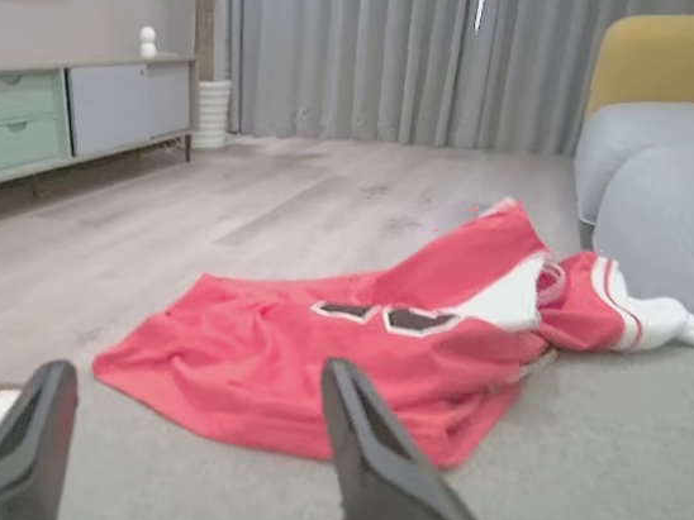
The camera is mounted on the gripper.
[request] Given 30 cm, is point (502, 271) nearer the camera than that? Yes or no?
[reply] No.
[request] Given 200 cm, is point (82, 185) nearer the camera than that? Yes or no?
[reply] No.
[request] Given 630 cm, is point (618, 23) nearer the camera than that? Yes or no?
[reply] Yes.
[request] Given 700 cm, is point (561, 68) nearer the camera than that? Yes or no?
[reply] Yes.
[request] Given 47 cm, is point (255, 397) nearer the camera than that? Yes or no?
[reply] Yes.
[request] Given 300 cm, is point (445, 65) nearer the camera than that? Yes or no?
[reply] No.
